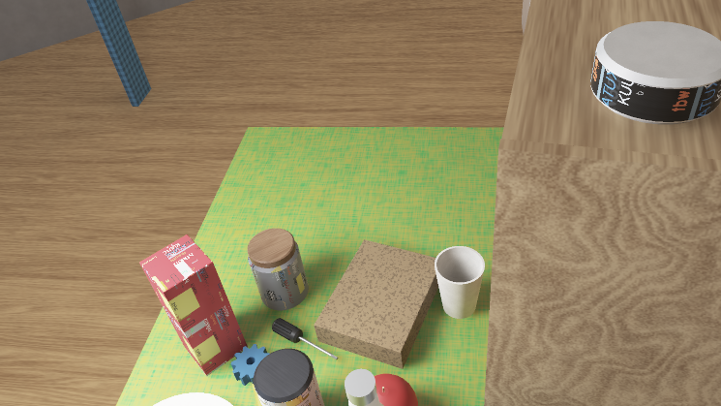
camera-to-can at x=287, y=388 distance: 72 centimetres
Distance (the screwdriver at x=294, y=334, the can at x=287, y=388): 17 centimetres
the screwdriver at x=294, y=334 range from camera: 89 centimetres
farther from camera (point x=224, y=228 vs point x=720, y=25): Point x=224, y=228
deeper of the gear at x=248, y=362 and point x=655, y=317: The gear at x=248, y=362
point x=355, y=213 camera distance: 109 centimetres
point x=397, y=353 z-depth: 82 centimetres
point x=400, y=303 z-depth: 88 centimetres
